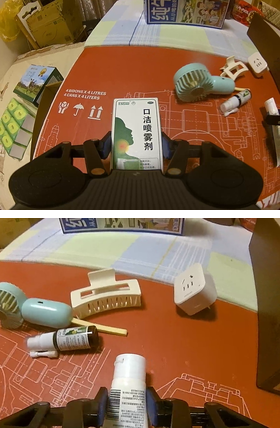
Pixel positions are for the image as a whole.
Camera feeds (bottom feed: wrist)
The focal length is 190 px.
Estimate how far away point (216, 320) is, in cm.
22.1
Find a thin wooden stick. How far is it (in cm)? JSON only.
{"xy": [107, 328], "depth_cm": 21.8}
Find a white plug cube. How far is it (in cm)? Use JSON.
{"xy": [194, 288], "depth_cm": 19.6}
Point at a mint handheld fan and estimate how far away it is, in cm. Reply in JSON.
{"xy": [25, 310], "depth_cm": 20.6}
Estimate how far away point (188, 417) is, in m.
0.077
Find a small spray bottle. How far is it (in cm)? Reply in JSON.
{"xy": [66, 339], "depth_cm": 19.2}
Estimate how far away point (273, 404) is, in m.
0.155
